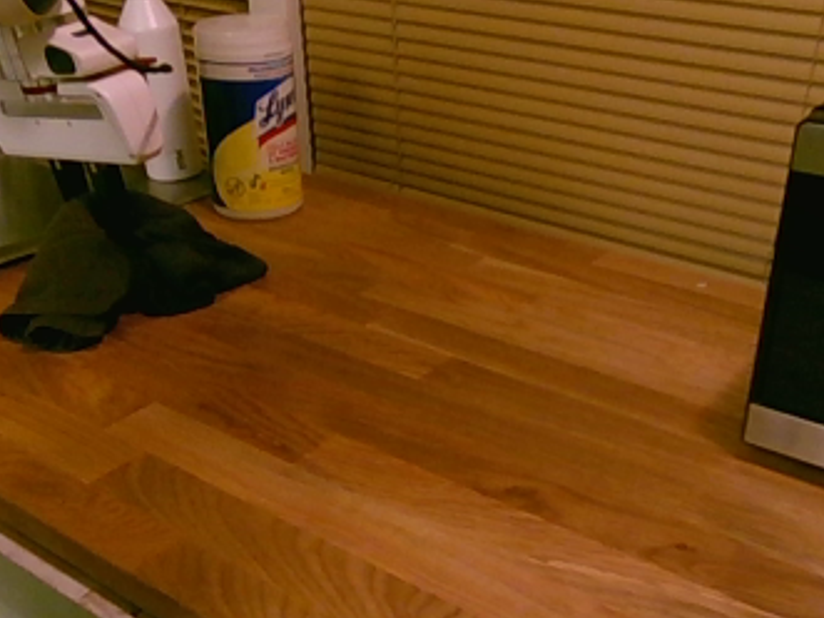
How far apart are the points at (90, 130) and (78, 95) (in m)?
0.031
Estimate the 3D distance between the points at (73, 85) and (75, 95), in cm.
1.8
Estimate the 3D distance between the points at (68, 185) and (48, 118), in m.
0.068
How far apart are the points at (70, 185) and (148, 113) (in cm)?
13.4
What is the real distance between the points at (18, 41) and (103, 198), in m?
0.149
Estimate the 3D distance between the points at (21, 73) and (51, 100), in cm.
4.1
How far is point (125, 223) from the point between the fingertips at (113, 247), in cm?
3.4
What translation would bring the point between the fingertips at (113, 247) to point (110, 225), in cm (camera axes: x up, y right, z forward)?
1.6, 0.9, -3.4
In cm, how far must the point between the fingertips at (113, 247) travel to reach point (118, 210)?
4.7
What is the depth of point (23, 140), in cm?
91.5
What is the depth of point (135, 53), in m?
0.837
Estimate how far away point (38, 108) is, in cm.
88.4
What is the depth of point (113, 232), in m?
0.926
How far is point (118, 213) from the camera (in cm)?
92.4
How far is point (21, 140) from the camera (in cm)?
91.7
